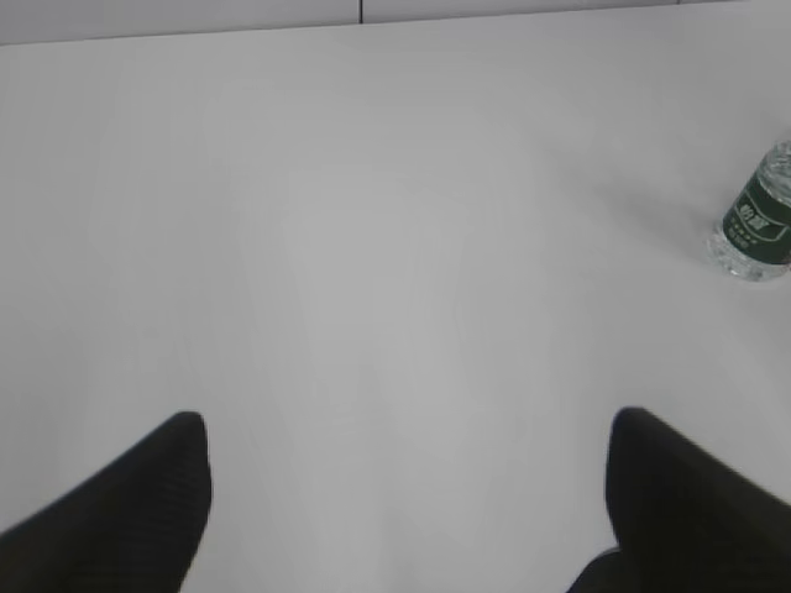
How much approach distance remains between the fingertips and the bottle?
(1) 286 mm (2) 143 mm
(1) 286 mm
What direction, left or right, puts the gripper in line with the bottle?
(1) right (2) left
(1) right
